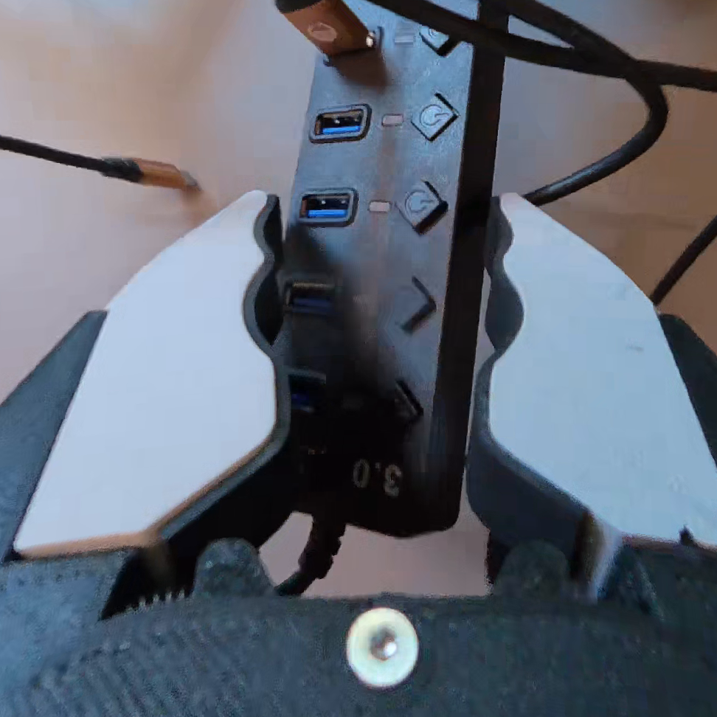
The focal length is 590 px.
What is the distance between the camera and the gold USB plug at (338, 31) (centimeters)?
12.3 cm or so.
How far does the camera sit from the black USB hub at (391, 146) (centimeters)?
12.7 cm.
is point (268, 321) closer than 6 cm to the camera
No
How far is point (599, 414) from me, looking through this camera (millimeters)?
It's 77 mm away.
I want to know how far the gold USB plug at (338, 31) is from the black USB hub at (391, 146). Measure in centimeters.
2.9 cm or so.
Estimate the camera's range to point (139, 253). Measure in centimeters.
23.6 cm, roughly.
